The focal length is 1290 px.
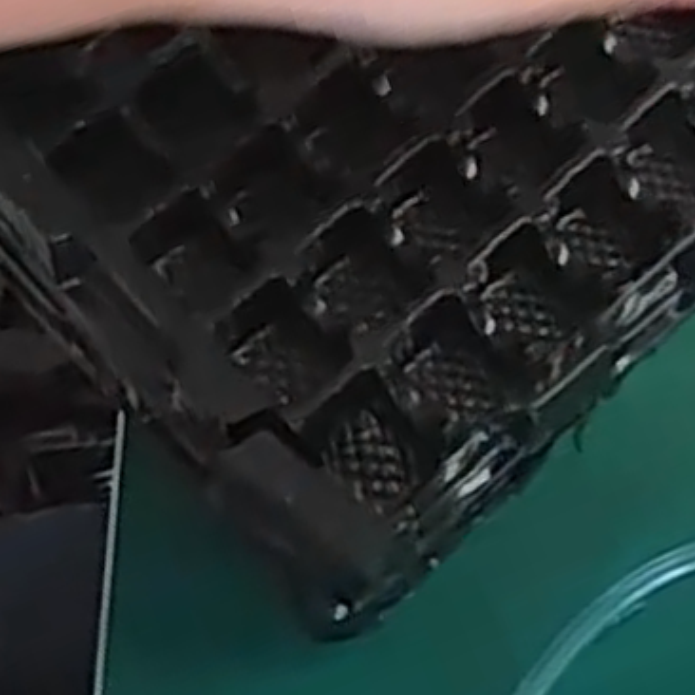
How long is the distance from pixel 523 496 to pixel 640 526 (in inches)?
1.65

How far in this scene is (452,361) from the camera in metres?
0.39

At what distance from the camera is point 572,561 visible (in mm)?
457

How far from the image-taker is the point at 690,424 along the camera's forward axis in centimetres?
47.4

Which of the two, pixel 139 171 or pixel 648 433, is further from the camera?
pixel 648 433

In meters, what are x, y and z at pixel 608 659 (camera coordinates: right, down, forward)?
(0.088, 0.105, 0.449)

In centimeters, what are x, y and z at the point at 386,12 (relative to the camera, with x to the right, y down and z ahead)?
(0.9, -8.0, 30.0)

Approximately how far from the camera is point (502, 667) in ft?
1.47

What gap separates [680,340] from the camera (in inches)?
18.99

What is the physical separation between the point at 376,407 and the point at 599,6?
0.429 feet

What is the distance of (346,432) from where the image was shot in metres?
0.37

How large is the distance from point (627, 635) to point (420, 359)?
0.14m

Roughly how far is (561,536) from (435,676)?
0.07 m

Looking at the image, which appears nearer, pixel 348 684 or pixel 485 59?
pixel 485 59

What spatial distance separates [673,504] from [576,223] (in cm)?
12.2

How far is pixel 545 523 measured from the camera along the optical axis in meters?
0.46

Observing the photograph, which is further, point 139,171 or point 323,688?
point 323,688

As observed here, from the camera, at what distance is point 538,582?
45.5 cm

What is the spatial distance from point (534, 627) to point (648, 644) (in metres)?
0.04

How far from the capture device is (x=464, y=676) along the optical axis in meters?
0.45

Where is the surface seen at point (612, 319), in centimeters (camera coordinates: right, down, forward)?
(8.1, -0.9, 39.6)
